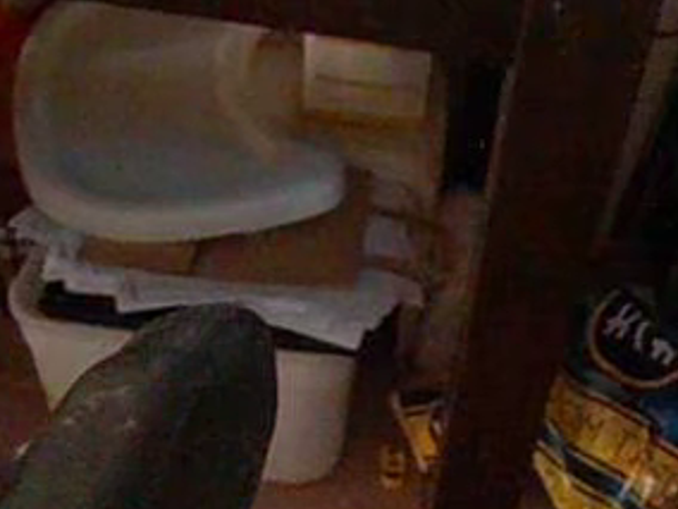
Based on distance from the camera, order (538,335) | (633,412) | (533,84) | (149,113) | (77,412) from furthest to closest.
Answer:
(149,113)
(633,412)
(538,335)
(533,84)
(77,412)

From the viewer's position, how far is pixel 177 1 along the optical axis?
46.9cm

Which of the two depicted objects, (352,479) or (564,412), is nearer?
(564,412)

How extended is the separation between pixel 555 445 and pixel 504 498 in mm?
168

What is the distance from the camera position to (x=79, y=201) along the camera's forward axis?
0.885 metres

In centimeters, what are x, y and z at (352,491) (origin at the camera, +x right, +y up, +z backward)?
(1.4, -24.3, -99.8)

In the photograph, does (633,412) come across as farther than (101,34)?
No

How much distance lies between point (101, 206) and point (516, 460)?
43.5 cm

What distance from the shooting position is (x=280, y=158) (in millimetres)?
939

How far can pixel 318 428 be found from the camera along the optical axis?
3.088 ft

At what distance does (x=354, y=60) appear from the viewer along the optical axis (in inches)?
37.89

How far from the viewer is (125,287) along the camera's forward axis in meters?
0.865

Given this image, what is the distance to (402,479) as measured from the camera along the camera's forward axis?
1.002 m

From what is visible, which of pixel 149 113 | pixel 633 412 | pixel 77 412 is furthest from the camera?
pixel 149 113

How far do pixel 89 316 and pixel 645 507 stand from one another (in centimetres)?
50.5

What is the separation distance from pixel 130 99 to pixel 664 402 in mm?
582

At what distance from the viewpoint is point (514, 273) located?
533 mm

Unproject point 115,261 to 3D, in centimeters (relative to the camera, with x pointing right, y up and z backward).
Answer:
(-19.0, -0.8, -87.8)

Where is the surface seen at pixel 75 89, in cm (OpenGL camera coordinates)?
(-25.0, 15.7, -99.0)

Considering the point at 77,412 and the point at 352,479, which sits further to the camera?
the point at 352,479

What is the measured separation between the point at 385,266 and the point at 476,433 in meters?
0.284

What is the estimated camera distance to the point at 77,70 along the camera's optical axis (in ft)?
3.311

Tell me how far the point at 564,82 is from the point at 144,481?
413 millimetres
